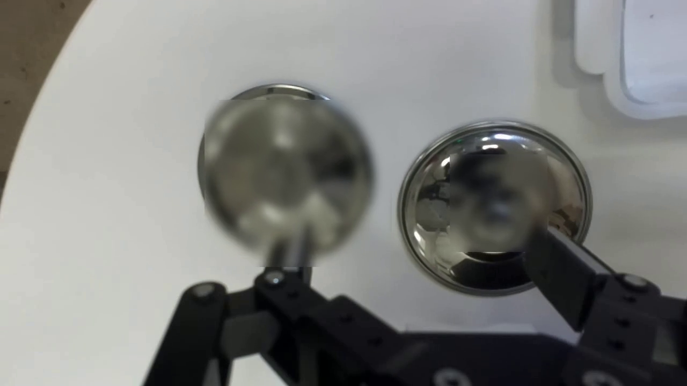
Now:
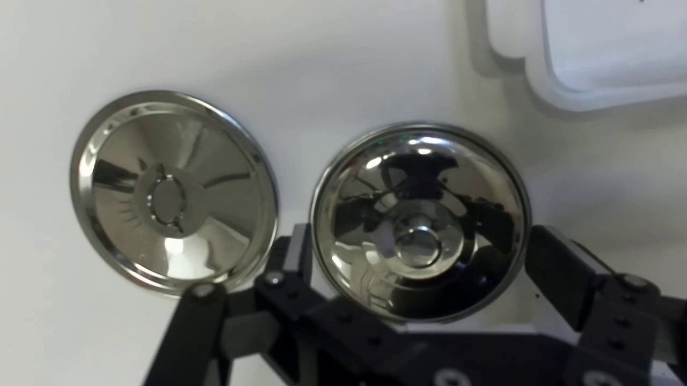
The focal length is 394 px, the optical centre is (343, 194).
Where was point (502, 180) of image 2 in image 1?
[569, 174]
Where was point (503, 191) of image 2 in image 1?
[569, 183]
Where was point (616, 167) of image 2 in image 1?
[671, 167]
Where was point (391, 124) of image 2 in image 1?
[478, 122]
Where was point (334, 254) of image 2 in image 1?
[415, 230]
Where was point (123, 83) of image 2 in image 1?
[254, 79]
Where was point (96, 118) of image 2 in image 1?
[228, 106]
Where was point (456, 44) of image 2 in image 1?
[541, 58]
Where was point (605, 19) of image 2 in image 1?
[672, 43]
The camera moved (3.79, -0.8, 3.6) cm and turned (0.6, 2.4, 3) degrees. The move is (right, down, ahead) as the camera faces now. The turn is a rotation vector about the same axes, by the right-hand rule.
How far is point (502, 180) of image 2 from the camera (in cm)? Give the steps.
Same point in image 1: (569, 174)
Lens distortion: small
Corrected for the turn = (569, 174) rotated by (-0.6, -2.4, -3) degrees = (546, 167)
Disparity in x = 546 - 502 = 44 px
Pixels from centre = 546 - 343 = 203 px
Depth = (focal length · move right - pixels from centre · move ahead) / disparity = (394 · 3.79 - 203 · 3.6) / 44 = (1493.26 - 730.8) / 44 = 762.46 / 44 = 17.3 cm
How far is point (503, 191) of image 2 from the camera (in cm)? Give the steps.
Same point in image 1: (569, 183)
Lens distortion: small
Corrected for the turn = (569, 183) rotated by (-0.6, -2.4, -3) degrees = (547, 176)
Disparity in x = 547 - 503 = 44 px
Pixels from centre = 547 - 343 = 204 px
Depth = (focal length · move right - pixels from centre · move ahead) / disparity = (394 · 3.79 - 204 · 3.6) / 44 = (1493.26 - 734.4) / 44 = 758.86 / 44 = 17.2 cm
